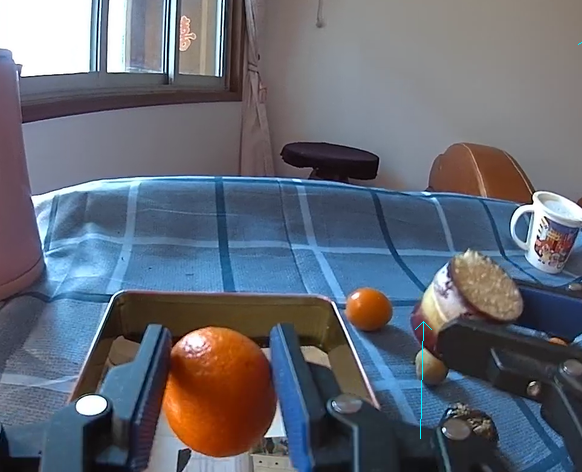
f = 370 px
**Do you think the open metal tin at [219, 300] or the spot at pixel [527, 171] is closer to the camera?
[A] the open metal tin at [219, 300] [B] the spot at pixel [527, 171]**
[A]

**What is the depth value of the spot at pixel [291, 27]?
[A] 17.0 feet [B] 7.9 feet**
[B]

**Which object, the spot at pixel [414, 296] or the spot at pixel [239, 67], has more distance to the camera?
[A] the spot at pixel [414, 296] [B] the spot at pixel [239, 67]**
[B]

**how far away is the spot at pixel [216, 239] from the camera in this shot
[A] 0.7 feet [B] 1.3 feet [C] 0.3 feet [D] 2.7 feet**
[B]

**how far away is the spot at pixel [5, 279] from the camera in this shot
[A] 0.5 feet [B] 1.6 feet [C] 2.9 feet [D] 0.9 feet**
[D]

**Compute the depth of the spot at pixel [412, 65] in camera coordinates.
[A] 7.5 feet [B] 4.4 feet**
[A]

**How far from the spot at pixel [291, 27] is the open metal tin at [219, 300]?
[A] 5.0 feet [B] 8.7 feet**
[B]

